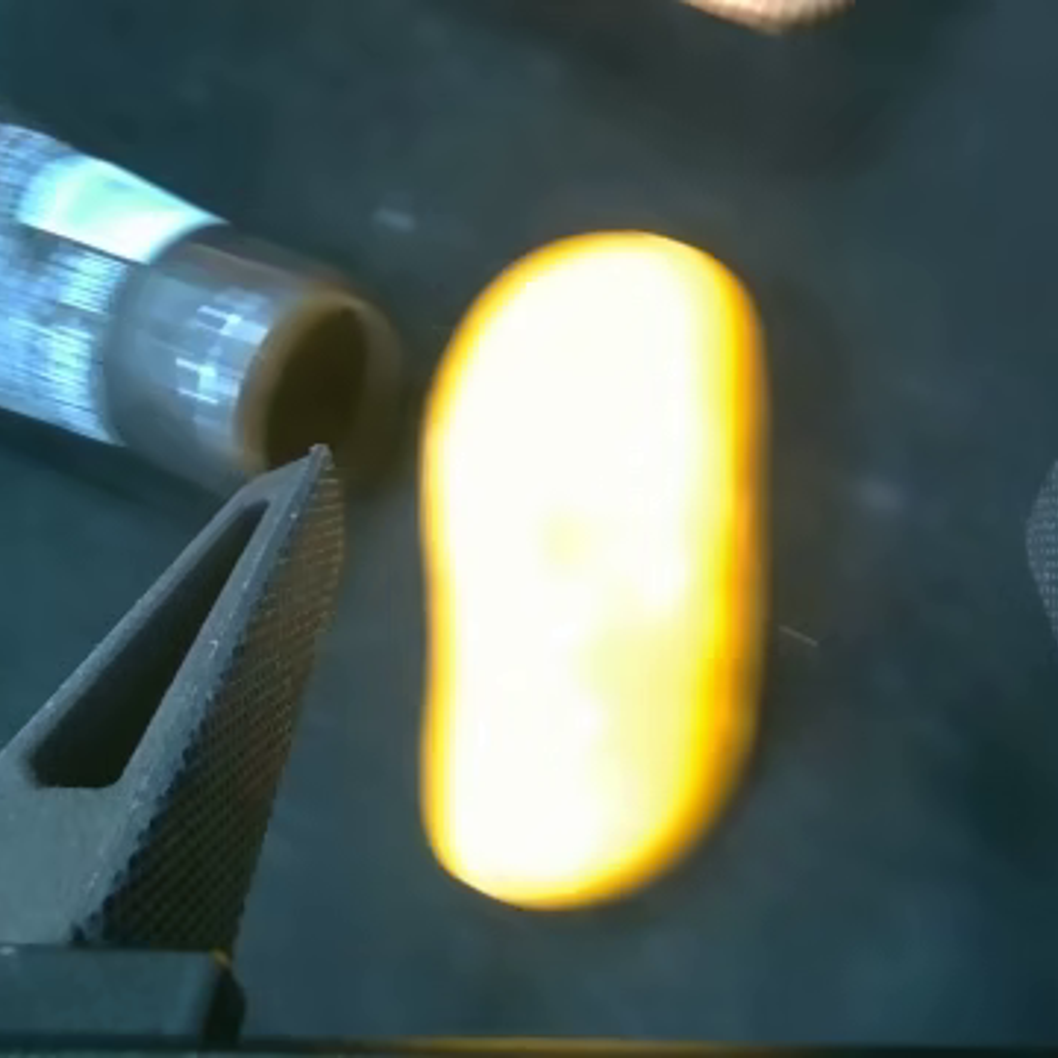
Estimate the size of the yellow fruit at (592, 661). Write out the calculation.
True size ≈ 11.6 cm
Endpoints: (592, 236), (592, 900)
Apparent size = 900 − 236 = 664 px
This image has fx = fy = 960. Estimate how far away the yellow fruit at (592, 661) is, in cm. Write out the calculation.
Distance from the camera = focal length × true size ÷ apparent size = 960 × 11.6 ÷ 664 = 16.8 cm
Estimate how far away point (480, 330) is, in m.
0.172
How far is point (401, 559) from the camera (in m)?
0.203
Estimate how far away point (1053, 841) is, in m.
0.187
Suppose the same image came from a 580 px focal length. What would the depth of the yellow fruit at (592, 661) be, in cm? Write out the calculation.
Distance from the camera = focal length × true size ÷ apparent size = 580 × 11.6 ÷ 664 = 10.1 cm
